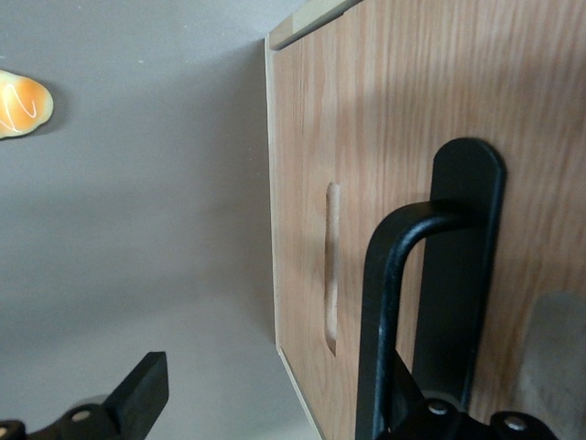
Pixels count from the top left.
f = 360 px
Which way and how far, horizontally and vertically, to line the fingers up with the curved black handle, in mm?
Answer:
Right 40 millimetres / up 34 millimetres.
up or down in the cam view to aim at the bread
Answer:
Up.
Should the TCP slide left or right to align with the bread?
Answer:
Left.
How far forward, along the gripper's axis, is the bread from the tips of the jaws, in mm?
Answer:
117 millimetres.
